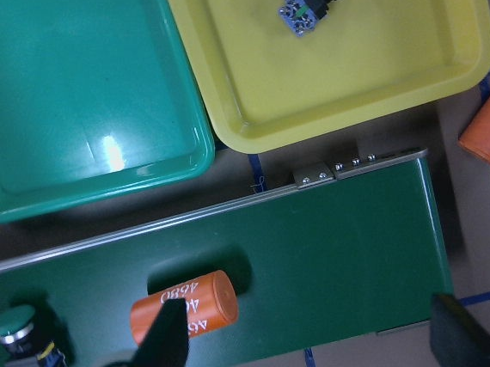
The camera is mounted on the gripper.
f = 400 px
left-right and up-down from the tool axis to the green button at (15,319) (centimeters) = left by 24.4 / down by 10.4
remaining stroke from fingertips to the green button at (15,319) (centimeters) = 18.1
